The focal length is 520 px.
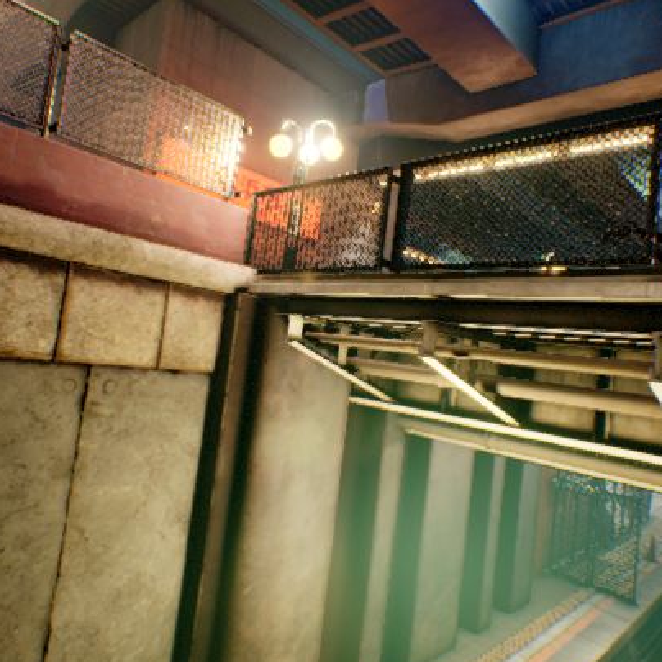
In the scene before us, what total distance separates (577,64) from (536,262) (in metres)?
12.7

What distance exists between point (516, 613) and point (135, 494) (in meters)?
9.96

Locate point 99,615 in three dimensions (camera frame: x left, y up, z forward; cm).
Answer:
(265, -322, 596)

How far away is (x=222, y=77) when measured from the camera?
16.1 metres

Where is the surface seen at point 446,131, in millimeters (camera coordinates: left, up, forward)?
(-3794, 6631, 17370)

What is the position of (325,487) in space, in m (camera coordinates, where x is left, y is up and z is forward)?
(0.10, -2.17, 7.42)

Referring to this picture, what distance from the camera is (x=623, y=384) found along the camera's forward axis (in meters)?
5.83

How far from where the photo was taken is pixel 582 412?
239 inches

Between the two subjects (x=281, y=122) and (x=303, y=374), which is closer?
(x=303, y=374)

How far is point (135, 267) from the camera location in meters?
5.77

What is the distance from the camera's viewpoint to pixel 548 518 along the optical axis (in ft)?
50.3

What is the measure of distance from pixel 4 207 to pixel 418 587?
8618mm

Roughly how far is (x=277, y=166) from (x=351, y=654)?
14.7 meters

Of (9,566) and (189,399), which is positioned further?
(189,399)

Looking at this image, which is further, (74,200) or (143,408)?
(143,408)

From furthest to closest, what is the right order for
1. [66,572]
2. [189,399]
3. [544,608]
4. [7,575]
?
[544,608], [189,399], [66,572], [7,575]

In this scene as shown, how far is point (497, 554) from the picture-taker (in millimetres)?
12504

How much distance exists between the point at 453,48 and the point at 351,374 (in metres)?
11.3

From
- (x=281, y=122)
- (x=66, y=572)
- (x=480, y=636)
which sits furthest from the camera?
(x=281, y=122)

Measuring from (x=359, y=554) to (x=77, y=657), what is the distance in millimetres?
4174

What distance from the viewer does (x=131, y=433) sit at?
6.09m

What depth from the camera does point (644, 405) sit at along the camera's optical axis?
4.92 meters

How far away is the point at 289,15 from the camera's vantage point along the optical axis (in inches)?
710
